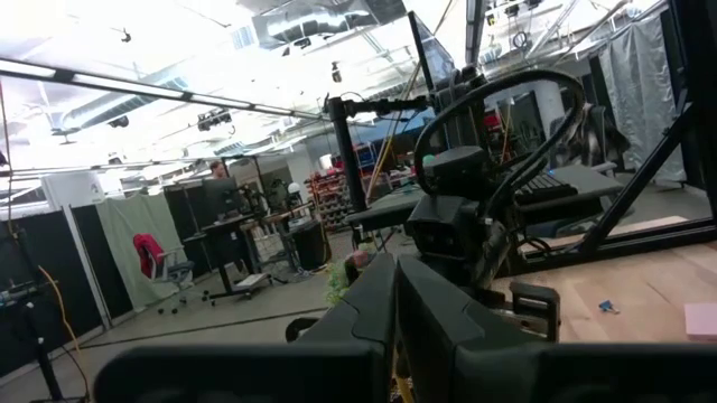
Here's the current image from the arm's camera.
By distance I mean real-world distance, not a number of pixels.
What's the length of the vector from point (188, 197) to point (683, 282)?
Answer: 4.78 meters
Which one is less deep in the scene, point (683, 282) or point (263, 86)?
Answer: point (683, 282)
What's the camera's distance to point (22, 142)?
Answer: 3.74 meters
What's the range from the camera to point (188, 197)?
Answer: 4.51 meters
Compute the depth of point (36, 245) in camera coordinates.
Answer: 3.46 meters
